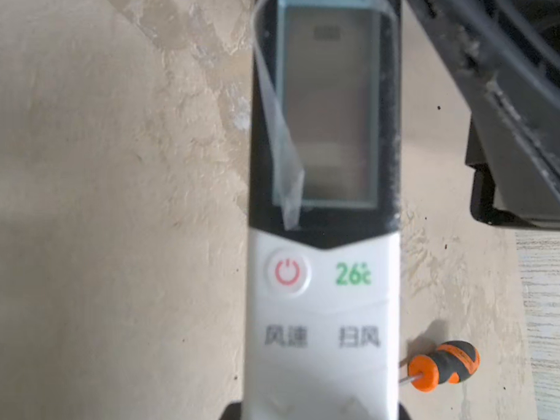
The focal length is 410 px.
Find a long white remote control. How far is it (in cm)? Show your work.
Position in the image: (322, 270)
Endpoints: (249, 257), (399, 260)
Span in pixels = √((399 − 249)² + (260 − 257)²) = 150 px
Real span ≈ 2.6 cm
Depth = focal length × real span / span in pixels = 410 × 2.6 / 150 = 7.1 cm
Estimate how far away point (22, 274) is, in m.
0.10
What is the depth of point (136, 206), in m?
0.12
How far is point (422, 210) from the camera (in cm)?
31.1
